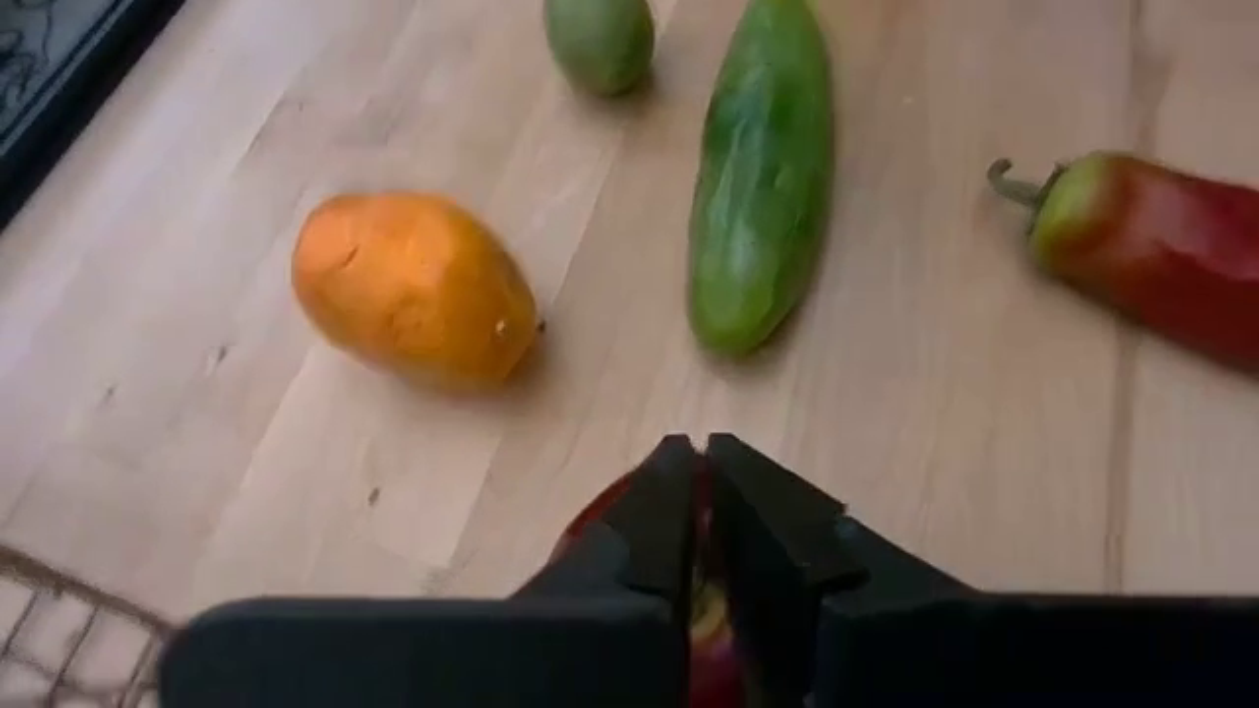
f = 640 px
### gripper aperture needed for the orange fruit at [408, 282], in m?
To grasp the orange fruit at [408, 282], the gripper must open about 0.056m.

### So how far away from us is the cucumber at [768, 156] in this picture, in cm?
Relative to the camera, the cucumber at [768, 156] sits at a depth of 20.4cm.

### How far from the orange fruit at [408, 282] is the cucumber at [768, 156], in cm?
Between the cucumber at [768, 156] and the orange fruit at [408, 282], the distance is 11.9cm.

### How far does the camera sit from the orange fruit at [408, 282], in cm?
The orange fruit at [408, 282] sits 18.7cm from the camera.

